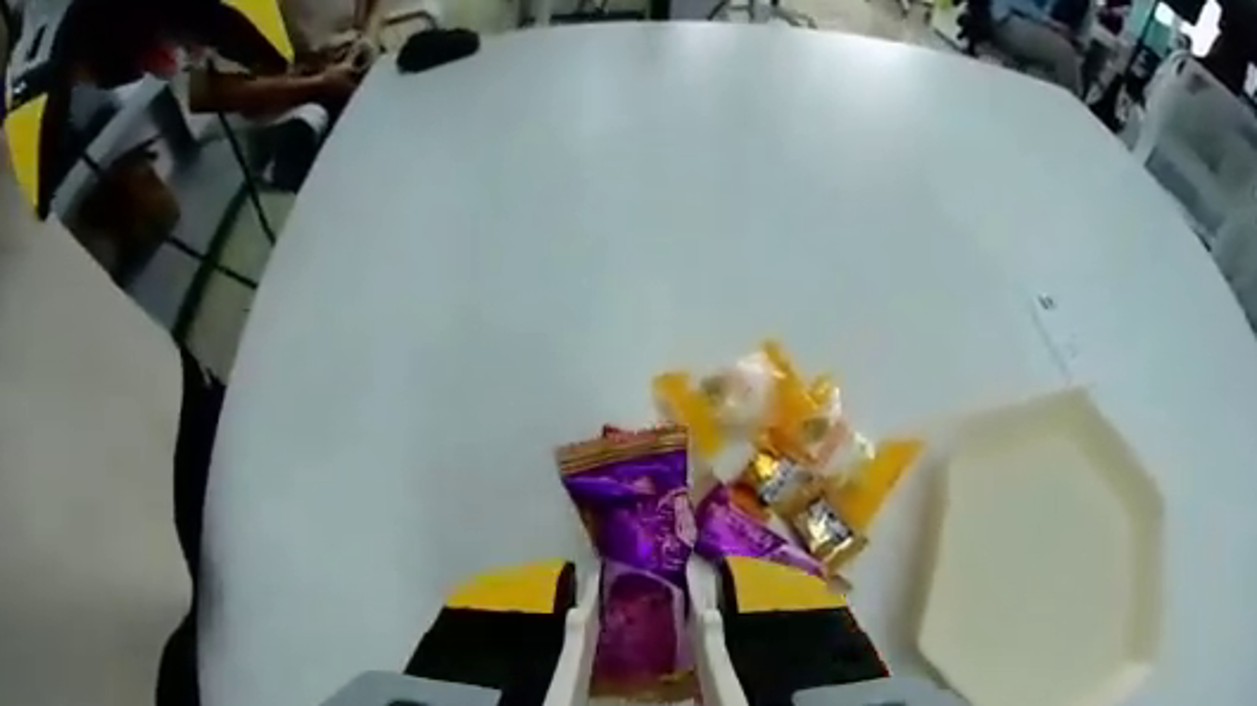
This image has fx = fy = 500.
From the viewpoint of this photo, the purple packet at [623, 476] is thirteen centimetres away.
A gripper closing on the purple packet at [623, 476] needs an opening of about three centimetres.
